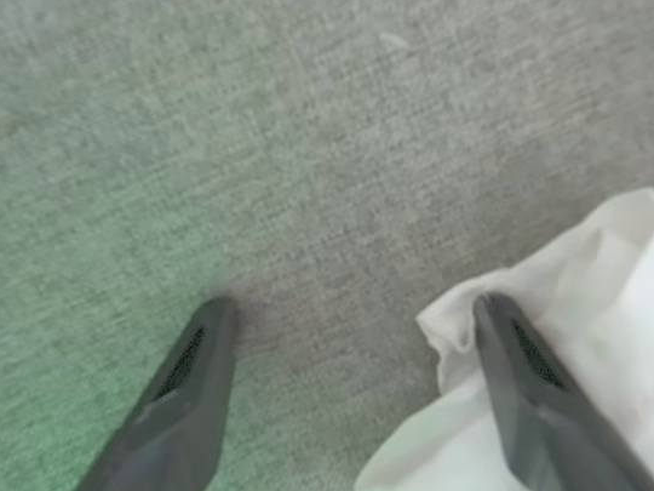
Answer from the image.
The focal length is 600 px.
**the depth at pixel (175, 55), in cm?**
9.9 centimeters

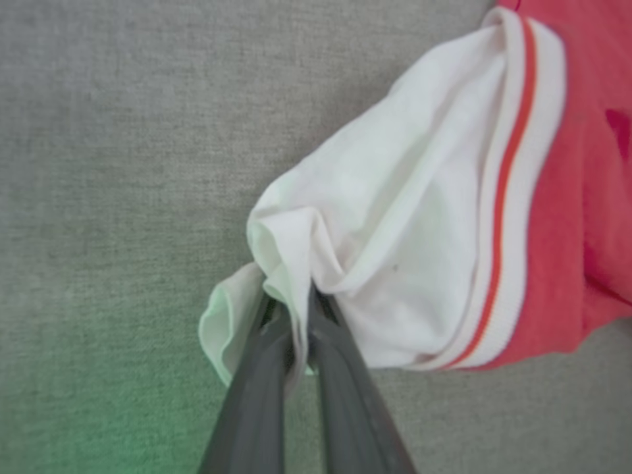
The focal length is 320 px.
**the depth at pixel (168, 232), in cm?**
10.6 centimeters

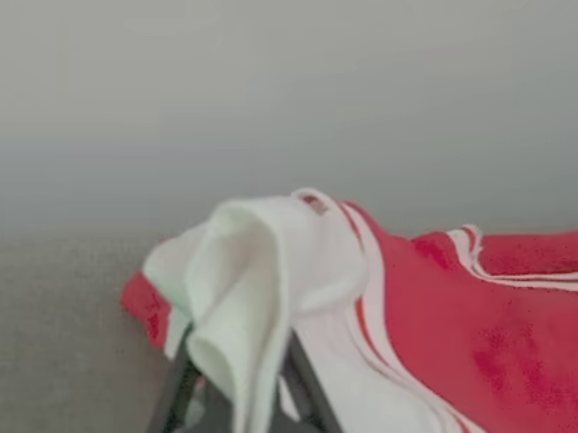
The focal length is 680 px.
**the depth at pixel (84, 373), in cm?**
29.0 centimeters

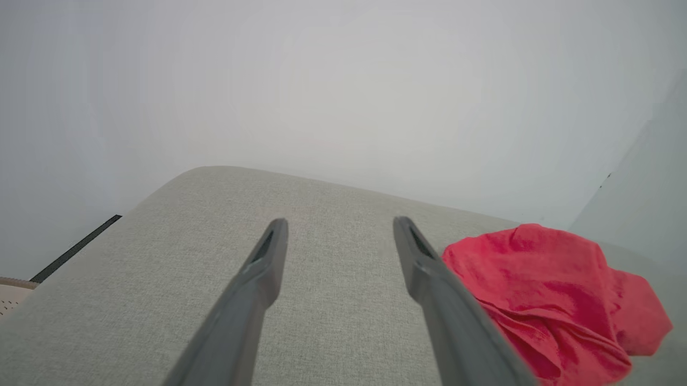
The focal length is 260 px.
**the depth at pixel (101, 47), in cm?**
54.3 centimeters

